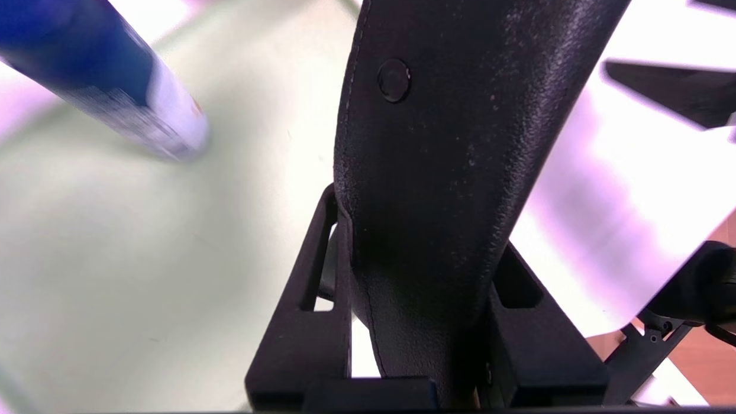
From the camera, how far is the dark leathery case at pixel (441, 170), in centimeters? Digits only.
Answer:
7.8
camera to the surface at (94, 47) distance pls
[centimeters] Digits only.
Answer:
15.1
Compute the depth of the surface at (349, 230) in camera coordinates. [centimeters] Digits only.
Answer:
10.2
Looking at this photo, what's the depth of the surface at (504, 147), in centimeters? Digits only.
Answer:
6.8
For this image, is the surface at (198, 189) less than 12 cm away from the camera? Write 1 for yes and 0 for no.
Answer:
0
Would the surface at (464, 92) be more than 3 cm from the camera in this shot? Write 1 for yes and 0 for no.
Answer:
1
